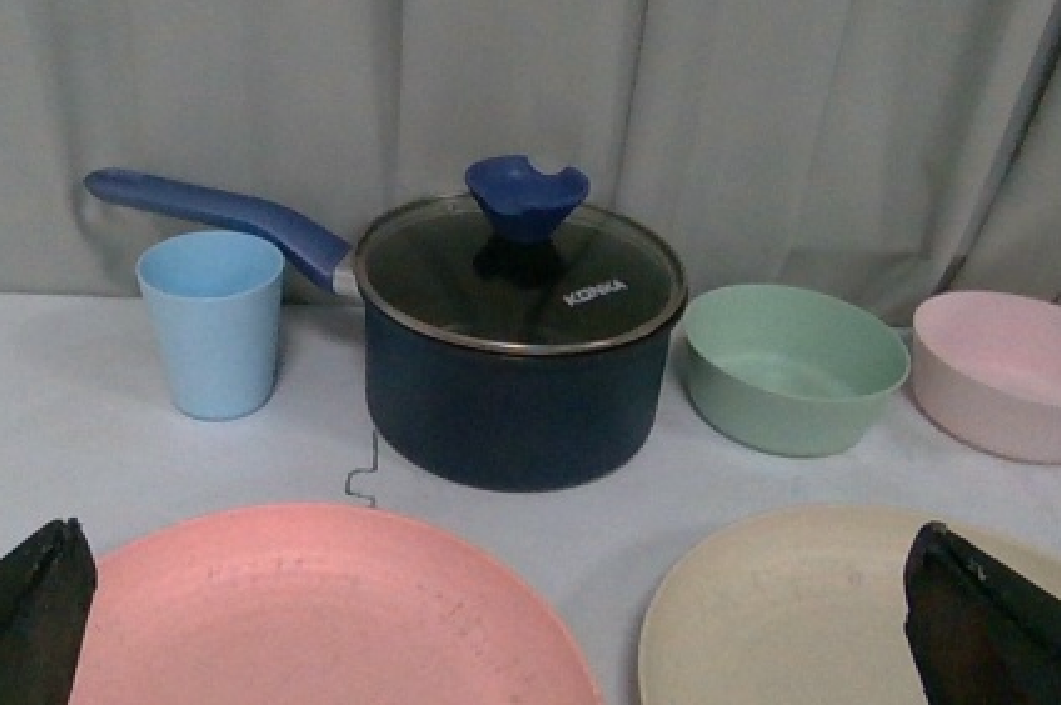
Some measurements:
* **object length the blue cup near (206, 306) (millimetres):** 104
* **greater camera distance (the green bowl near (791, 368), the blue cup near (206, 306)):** green bowl
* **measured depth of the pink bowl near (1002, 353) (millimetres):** 606
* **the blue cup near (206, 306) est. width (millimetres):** 65
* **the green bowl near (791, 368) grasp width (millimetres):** 114
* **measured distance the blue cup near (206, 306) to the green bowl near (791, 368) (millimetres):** 350
